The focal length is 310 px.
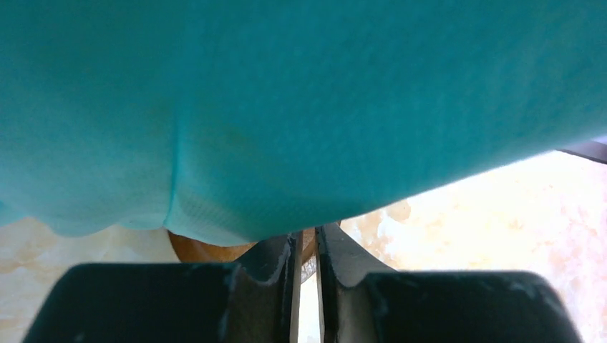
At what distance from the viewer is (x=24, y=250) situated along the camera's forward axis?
5.78 inches

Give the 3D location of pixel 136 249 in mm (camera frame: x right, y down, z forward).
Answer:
(-93, 42, 165)

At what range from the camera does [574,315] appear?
0.321 m

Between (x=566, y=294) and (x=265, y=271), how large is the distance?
385 mm

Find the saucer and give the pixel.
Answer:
(207,250)

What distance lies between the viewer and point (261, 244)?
9.6cm

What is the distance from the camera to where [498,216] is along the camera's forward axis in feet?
0.919

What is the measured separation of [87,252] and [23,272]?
2.6cm

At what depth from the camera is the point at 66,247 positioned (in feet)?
0.502

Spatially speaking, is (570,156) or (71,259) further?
(570,156)

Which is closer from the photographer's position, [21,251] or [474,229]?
[21,251]

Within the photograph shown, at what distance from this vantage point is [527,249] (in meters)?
0.295

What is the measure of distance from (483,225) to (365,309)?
27.9 cm

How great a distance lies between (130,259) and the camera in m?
0.164

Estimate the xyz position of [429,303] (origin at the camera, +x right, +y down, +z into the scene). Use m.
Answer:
(0.012, 0.014, 0.031)

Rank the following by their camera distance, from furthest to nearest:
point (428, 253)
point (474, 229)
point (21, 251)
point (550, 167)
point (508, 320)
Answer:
point (550, 167), point (474, 229), point (428, 253), point (21, 251), point (508, 320)

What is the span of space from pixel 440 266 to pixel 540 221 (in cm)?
13.7

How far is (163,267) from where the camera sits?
3.4cm
